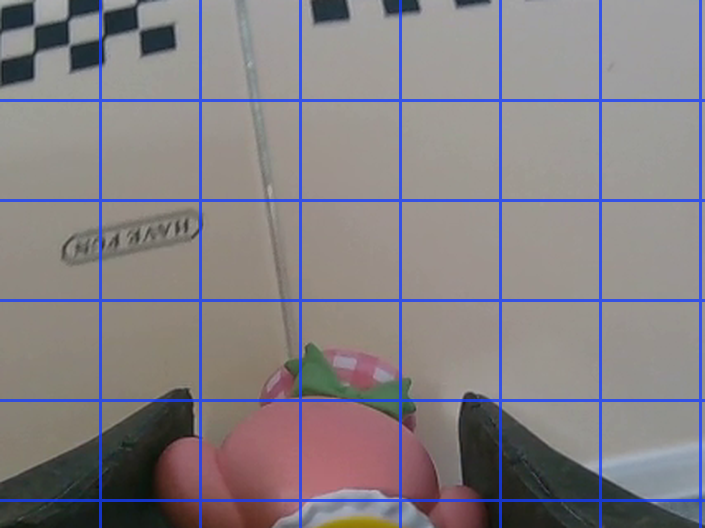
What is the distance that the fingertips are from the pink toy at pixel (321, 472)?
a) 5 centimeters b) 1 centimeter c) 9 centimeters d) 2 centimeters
a) 5 centimeters
